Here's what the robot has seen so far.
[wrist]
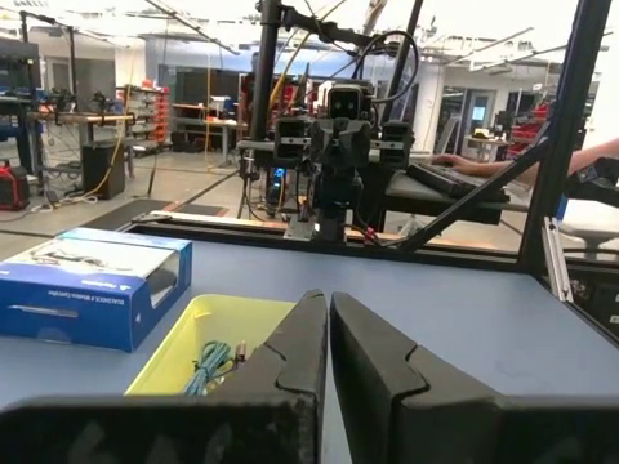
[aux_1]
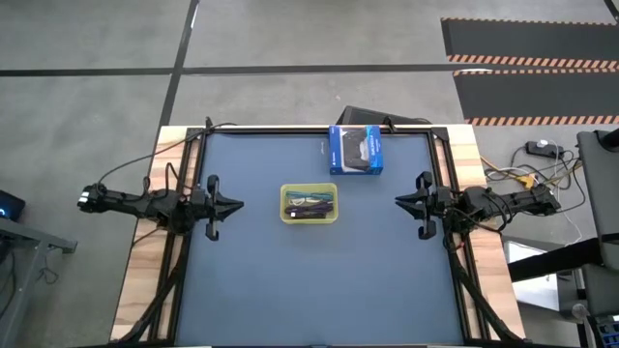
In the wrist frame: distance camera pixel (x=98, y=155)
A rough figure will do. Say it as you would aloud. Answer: eleven feet
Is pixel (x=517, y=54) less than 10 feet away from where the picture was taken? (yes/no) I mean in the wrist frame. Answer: no
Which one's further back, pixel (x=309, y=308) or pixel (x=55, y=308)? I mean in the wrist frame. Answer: pixel (x=55, y=308)
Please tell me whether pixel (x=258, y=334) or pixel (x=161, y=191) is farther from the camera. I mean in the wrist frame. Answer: pixel (x=161, y=191)
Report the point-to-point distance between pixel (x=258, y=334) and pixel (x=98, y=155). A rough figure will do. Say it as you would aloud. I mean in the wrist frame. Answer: twelve feet
